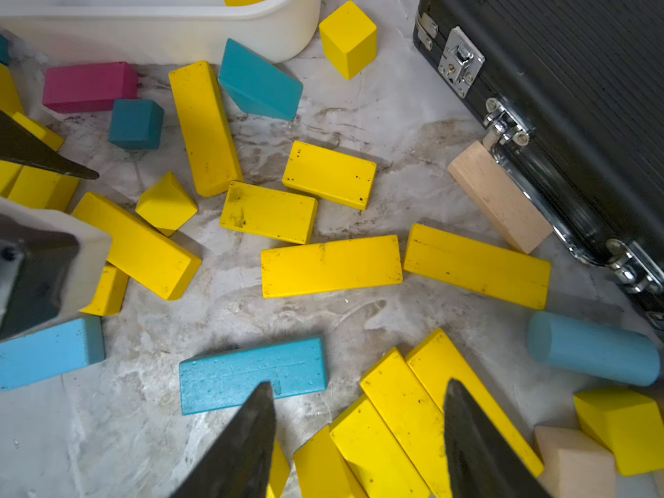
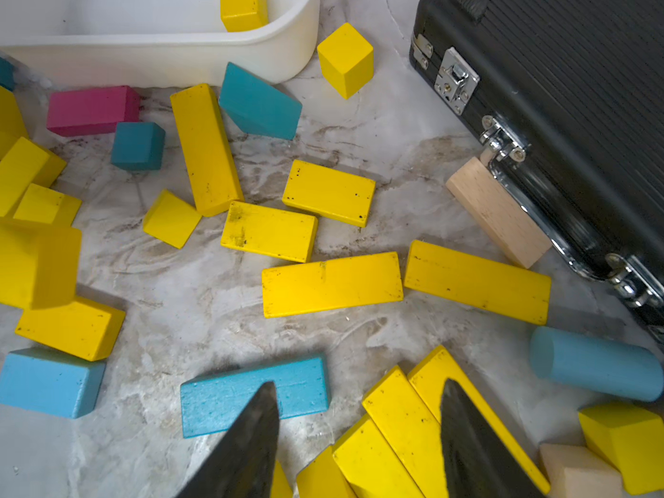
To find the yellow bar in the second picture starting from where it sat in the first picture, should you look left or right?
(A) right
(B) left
A
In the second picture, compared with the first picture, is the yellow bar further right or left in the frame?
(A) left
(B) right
B
